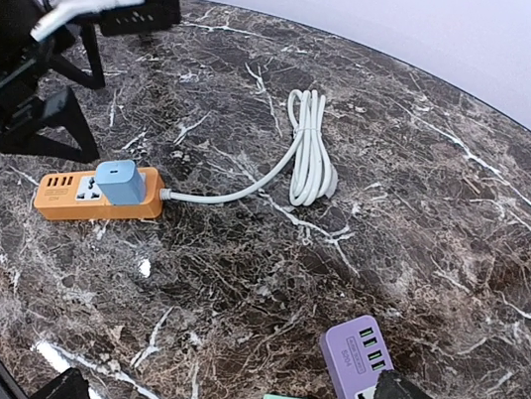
**The purple power strip near (354, 348) lands on which side, right or left, if the image is flipped top-to-bottom?**
right

**If a marble started at the purple power strip near (354, 348) and rolled straight toward the left edge of the photo, would it cross the photo's centre line?**
yes

